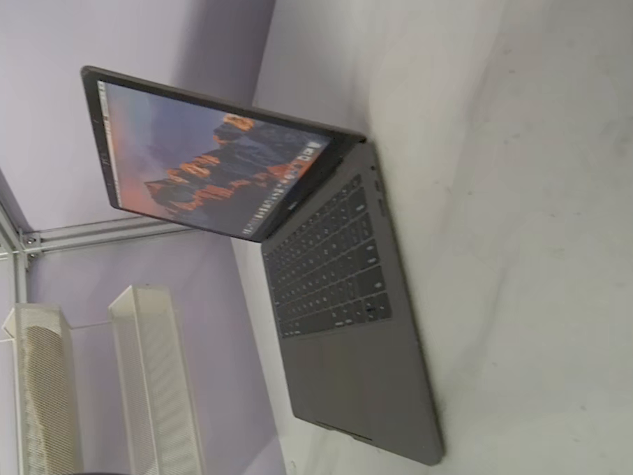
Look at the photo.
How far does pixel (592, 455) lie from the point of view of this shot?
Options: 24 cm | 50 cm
24 cm
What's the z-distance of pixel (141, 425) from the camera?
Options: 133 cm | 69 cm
69 cm
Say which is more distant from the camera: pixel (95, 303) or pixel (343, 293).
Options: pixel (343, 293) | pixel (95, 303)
pixel (95, 303)
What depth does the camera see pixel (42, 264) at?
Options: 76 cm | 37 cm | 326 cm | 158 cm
76 cm
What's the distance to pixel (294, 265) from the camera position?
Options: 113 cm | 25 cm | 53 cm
53 cm
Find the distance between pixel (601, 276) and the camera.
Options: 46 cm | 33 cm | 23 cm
23 cm
